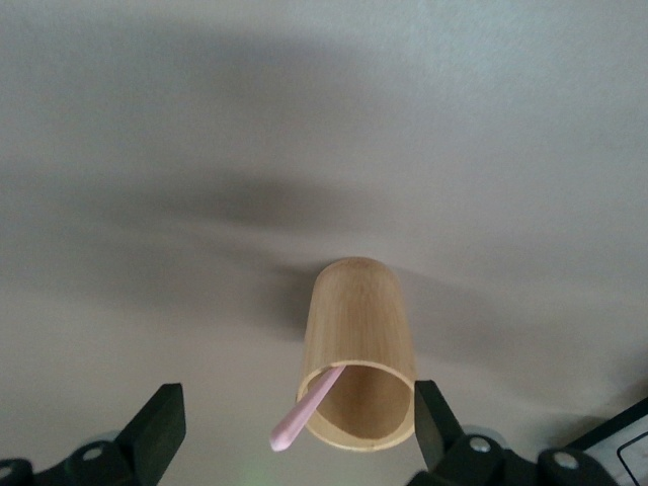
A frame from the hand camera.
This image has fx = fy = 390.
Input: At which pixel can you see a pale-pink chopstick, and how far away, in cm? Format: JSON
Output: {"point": [305, 413], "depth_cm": 17.0}
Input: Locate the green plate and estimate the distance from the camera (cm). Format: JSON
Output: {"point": null, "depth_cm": null}
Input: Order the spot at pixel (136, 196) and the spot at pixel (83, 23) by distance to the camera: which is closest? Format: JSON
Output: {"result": "spot at pixel (83, 23)"}
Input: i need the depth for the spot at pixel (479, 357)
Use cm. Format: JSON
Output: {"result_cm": 37.5}
